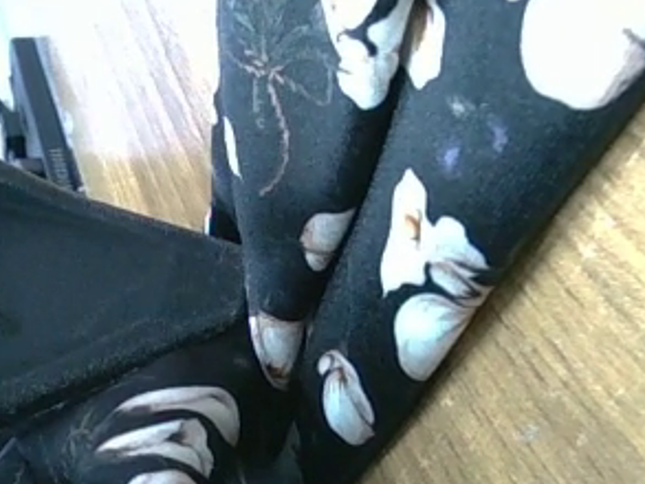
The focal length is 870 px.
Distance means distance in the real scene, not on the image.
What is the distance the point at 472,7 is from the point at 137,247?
0.07 meters

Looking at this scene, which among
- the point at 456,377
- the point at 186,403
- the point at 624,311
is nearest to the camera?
the point at 624,311

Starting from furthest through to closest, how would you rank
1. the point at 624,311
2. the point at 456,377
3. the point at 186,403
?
the point at 186,403, the point at 456,377, the point at 624,311

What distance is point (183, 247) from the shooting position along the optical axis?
0.425 ft

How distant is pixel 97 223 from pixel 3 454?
0.04m

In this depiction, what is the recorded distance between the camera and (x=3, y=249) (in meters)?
0.12

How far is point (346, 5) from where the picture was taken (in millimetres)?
91

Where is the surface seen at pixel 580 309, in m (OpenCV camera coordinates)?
(0.021, 0.006, 0.075)

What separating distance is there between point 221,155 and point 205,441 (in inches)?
1.67

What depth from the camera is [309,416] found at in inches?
4.52

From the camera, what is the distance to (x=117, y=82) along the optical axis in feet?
0.72

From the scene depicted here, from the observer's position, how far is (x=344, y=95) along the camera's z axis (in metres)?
0.09

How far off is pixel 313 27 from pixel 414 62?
0.01m

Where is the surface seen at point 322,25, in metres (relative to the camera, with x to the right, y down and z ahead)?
(0.000, -0.023, 0.095)

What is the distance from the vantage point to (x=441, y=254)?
85 millimetres

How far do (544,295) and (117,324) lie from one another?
0.06 metres

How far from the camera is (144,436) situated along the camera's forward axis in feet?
0.35

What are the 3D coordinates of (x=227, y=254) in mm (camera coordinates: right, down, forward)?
(-14, 2, 131)

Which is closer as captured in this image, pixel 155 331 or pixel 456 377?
pixel 456 377

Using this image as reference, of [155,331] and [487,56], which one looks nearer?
[487,56]

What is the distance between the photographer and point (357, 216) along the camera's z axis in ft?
0.33

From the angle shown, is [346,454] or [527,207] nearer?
[527,207]
